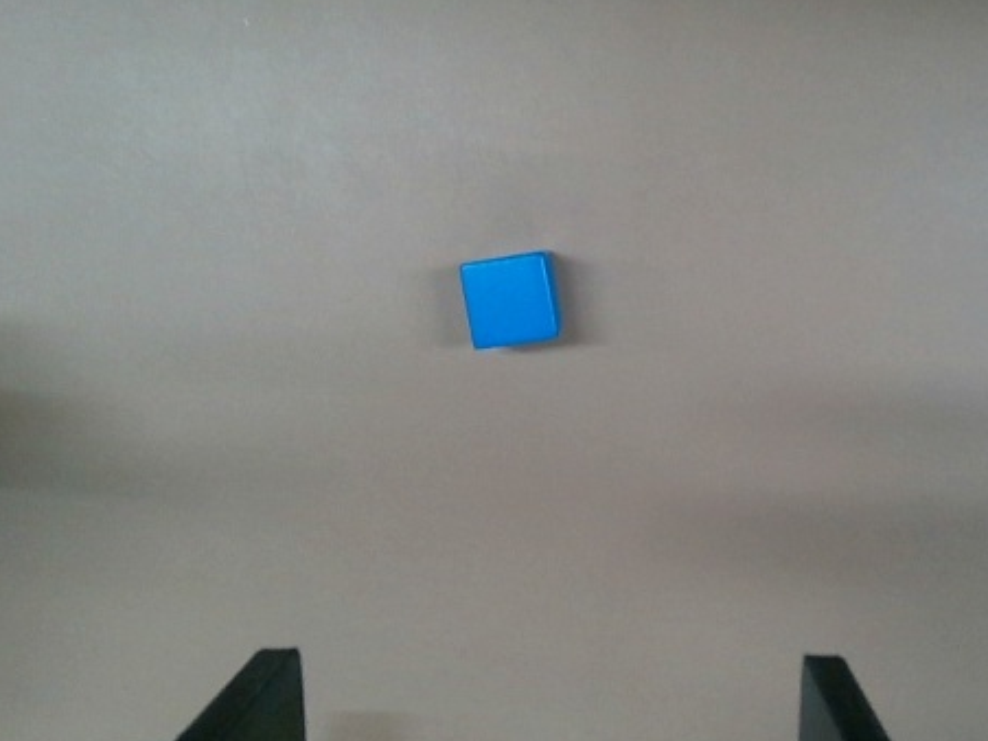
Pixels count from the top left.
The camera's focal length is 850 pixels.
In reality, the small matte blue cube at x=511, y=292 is 5 centimeters wide.
